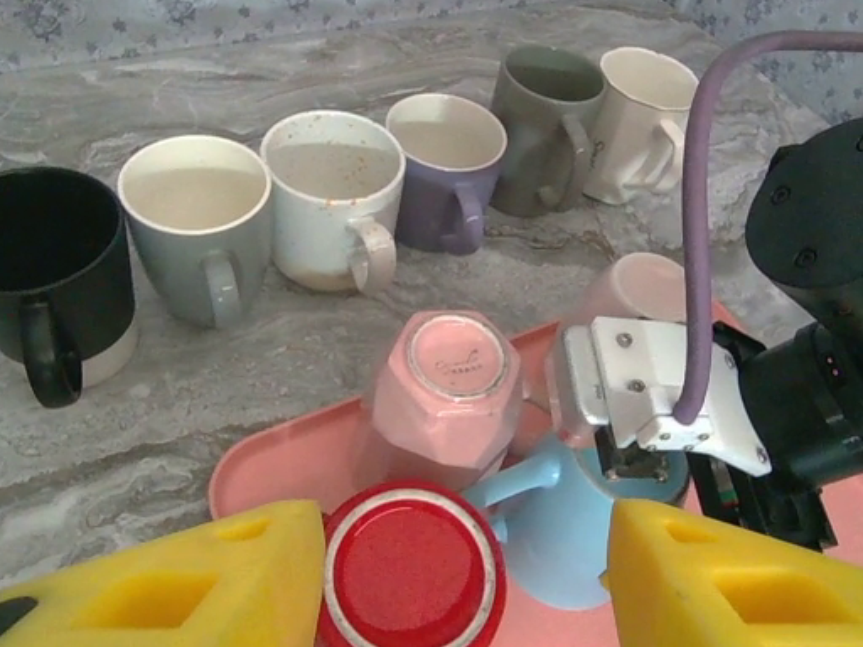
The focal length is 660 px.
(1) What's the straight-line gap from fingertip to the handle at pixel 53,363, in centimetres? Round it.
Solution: 28cm
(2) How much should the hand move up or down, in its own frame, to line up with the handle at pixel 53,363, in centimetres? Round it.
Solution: down by 9cm
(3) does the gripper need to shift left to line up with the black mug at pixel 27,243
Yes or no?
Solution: yes
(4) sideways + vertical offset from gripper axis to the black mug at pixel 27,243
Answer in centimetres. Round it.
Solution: left by 24cm; down by 6cm
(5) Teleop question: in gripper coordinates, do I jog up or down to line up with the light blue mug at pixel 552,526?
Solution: down
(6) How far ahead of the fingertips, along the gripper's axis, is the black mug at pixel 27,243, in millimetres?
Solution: 265mm
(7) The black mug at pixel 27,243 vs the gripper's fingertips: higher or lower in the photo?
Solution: higher
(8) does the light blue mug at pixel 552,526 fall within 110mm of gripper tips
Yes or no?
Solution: no
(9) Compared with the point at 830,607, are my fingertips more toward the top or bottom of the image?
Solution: top
